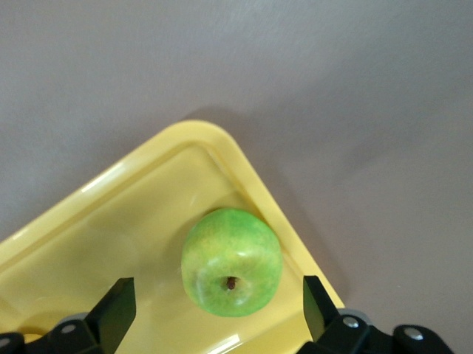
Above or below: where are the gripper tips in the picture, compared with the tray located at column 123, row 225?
Below.

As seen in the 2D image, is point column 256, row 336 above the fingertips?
No.

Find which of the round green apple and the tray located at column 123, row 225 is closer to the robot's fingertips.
The round green apple.

